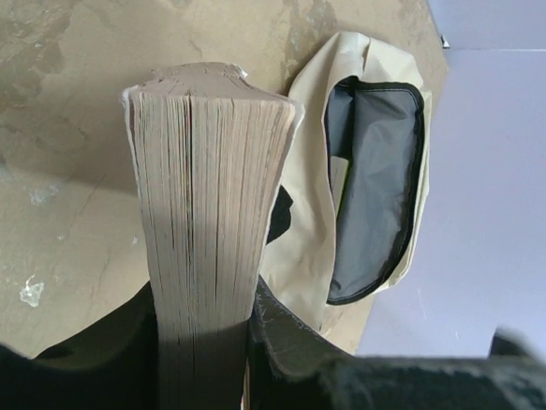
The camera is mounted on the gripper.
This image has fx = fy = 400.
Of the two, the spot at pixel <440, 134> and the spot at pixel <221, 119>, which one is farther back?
the spot at pixel <440, 134>
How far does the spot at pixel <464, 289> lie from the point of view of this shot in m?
roughly 0.825m
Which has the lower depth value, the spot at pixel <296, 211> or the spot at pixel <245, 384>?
the spot at pixel <245, 384>
